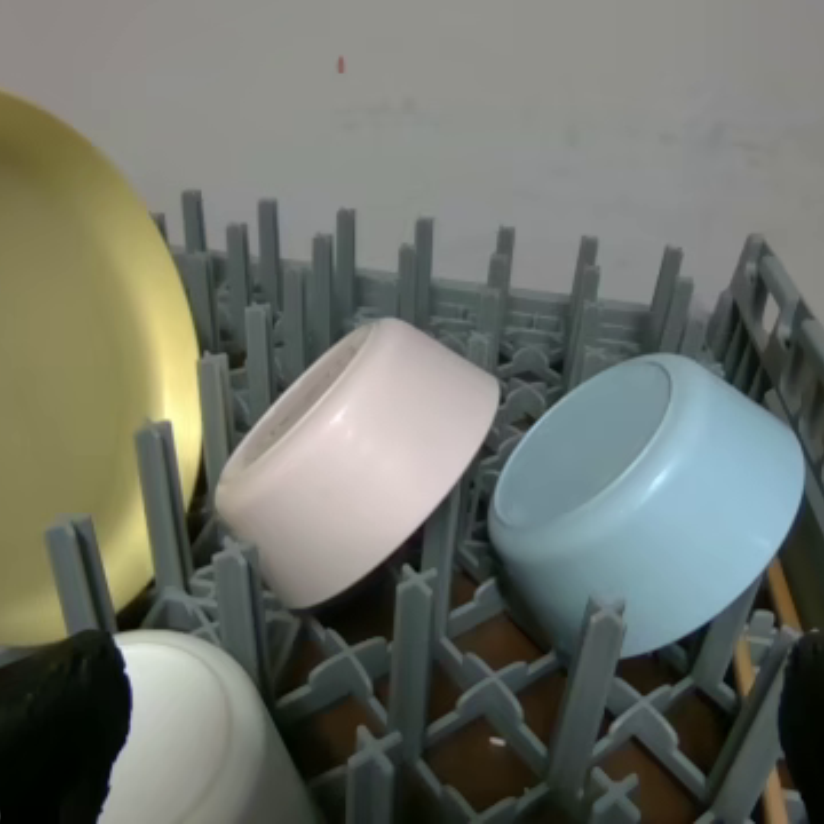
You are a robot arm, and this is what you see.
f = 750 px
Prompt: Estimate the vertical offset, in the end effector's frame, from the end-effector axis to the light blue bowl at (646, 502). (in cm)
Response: down: 5.2 cm

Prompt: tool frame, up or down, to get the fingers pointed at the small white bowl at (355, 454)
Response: down

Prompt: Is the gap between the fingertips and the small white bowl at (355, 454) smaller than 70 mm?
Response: nope

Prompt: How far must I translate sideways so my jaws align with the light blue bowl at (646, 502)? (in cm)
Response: right: 6.2 cm

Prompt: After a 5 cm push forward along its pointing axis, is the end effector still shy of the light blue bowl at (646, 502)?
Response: yep

